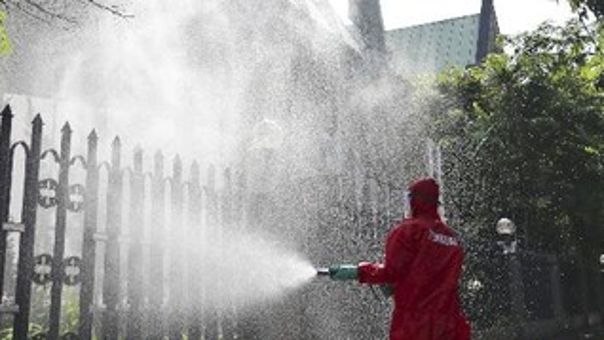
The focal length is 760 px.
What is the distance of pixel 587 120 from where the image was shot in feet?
66.6

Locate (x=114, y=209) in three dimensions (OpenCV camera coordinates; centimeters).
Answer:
(-139, 29, 574)

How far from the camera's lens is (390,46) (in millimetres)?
55566

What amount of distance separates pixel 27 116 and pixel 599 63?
16.0m

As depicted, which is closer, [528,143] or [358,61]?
[528,143]

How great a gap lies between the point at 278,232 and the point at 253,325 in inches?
36.9

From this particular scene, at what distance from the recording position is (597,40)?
12908 millimetres

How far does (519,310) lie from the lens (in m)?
16.0

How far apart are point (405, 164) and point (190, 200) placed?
58.7ft

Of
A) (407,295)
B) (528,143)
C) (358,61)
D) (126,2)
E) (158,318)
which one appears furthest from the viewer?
(358,61)

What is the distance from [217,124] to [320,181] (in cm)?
871

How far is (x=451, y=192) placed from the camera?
20324 mm

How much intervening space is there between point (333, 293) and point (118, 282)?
3.89 m

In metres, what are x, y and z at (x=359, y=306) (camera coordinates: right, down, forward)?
(0.79, 1.83, 10.31)

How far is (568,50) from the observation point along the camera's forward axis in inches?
611

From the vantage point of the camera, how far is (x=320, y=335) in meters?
8.15

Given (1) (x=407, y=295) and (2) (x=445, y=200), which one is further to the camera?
(2) (x=445, y=200)

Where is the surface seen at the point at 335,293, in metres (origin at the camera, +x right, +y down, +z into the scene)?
(0.41, 1.47, 9.18)

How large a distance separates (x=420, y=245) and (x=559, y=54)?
40.1 feet

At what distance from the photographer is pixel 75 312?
8659 millimetres

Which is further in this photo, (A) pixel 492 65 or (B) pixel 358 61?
(B) pixel 358 61

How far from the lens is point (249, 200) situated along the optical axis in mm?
7211

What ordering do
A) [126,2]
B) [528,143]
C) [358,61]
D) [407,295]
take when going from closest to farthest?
[407,295] → [528,143] → [126,2] → [358,61]
